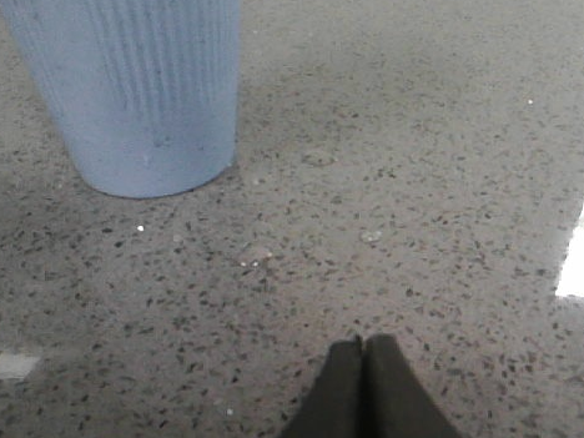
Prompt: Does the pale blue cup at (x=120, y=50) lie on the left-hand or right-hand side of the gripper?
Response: left

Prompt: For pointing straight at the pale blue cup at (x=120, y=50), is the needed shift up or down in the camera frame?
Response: up

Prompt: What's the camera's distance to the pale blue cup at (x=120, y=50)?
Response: 7 inches

